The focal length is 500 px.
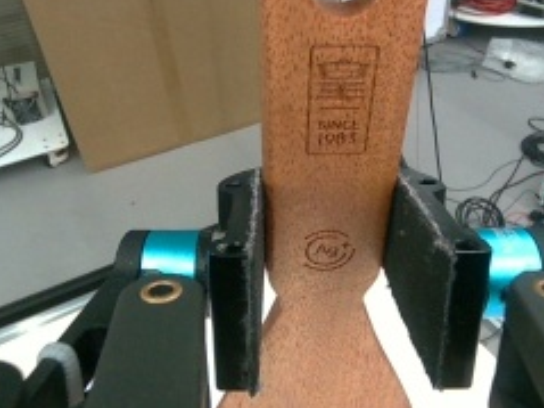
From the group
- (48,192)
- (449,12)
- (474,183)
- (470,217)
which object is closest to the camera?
(470,217)

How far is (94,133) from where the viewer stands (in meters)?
1.74

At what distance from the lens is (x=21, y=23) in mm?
2088

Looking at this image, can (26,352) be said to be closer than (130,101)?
Yes

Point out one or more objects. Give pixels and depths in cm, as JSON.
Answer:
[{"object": "spatula", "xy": [333, 147], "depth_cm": 9.0}]

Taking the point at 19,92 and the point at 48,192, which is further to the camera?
the point at 19,92

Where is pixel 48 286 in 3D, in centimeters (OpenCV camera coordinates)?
(-63.4, 23.3, 141.2)

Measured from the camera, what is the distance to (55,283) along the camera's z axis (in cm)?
141.6

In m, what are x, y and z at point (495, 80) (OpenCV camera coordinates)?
(0.968, -0.534, 2.124)

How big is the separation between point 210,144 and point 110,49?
500mm

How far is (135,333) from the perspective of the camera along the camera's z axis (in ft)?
0.20

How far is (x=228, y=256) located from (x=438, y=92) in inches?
86.55

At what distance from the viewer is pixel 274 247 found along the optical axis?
98 millimetres

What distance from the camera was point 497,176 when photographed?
1.64 meters

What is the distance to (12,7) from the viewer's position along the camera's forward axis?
204.2 cm

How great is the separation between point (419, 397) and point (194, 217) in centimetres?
122.8

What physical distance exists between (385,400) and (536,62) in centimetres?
247.4

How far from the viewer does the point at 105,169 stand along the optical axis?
1.82m
